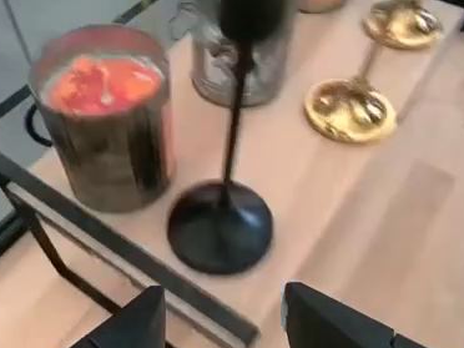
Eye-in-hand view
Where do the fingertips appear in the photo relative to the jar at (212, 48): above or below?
Below.
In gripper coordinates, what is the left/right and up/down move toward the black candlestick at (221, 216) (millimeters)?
Right 13 mm; down 25 mm.
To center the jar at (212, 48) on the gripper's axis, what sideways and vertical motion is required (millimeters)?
Right 9 mm; up 77 mm.
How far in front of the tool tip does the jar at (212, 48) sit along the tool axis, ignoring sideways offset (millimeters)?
211 mm.
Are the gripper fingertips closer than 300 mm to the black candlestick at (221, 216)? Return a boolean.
True
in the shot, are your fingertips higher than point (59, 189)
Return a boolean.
False.
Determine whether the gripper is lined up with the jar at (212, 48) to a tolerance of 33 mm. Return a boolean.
False
